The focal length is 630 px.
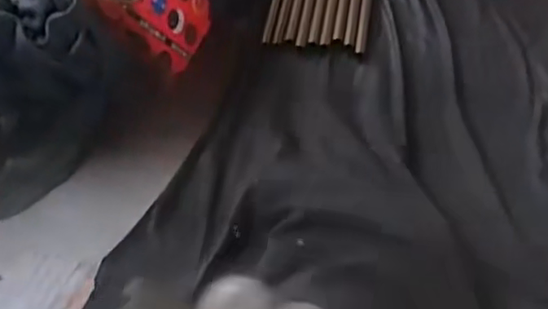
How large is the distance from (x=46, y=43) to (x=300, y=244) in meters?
0.321

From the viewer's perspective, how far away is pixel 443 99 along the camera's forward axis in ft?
2.153

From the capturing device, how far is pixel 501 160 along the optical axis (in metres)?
0.592

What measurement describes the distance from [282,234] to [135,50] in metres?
0.262

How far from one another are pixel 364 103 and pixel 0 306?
39.7cm

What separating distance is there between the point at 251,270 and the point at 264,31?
0.326 metres

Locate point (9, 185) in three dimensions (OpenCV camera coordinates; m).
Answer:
(-0.264, 0.034, 0.654)

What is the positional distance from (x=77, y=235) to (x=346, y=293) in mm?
266

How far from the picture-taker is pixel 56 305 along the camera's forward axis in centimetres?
55.6

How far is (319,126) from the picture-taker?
0.638 meters

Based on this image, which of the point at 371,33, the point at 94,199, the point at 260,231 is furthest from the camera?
the point at 371,33

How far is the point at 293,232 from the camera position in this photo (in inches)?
21.91

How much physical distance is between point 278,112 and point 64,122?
219 mm

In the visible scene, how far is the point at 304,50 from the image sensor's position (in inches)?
28.63

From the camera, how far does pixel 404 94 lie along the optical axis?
665 mm

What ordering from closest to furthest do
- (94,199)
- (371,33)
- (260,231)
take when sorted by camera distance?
(260,231)
(94,199)
(371,33)

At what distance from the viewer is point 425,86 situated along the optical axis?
67.1 centimetres

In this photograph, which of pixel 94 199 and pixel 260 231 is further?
pixel 94 199

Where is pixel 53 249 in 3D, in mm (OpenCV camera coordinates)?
(-203, 90, 595)

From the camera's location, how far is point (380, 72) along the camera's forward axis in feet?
2.280

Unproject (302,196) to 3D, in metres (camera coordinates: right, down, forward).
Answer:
(0.028, 0.040, 0.581)

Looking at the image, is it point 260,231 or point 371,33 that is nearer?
point 260,231

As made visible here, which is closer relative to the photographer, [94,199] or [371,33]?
[94,199]
